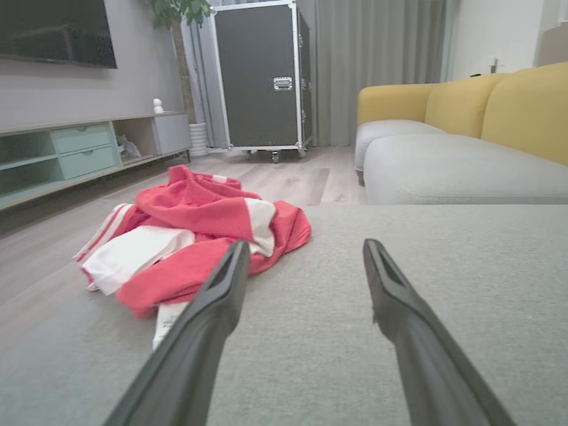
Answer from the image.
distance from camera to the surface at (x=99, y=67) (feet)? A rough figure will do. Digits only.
8

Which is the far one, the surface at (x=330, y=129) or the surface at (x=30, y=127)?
surface at (x=330, y=129)

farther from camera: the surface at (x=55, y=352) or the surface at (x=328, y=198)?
surface at (x=328, y=198)

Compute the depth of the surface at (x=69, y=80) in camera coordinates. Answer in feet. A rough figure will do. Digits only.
7

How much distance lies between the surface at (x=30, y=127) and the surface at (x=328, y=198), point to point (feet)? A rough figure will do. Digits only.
5

